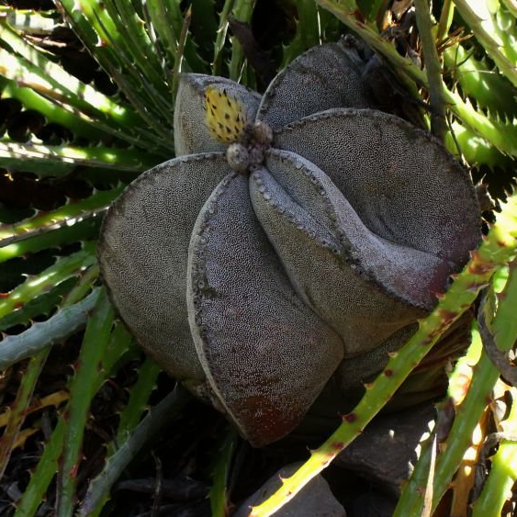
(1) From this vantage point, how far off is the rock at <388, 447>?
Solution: about 58.7 centimetres
